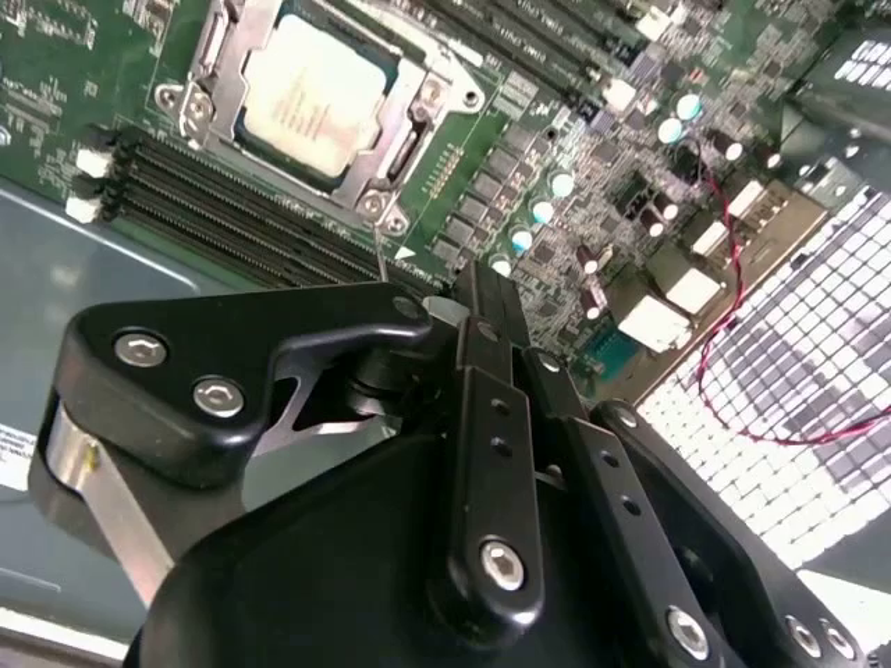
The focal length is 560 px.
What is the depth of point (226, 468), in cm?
7.1
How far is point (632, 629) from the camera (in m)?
0.064
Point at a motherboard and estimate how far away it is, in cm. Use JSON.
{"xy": [276, 142], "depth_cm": 19.8}
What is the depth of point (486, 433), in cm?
8.3
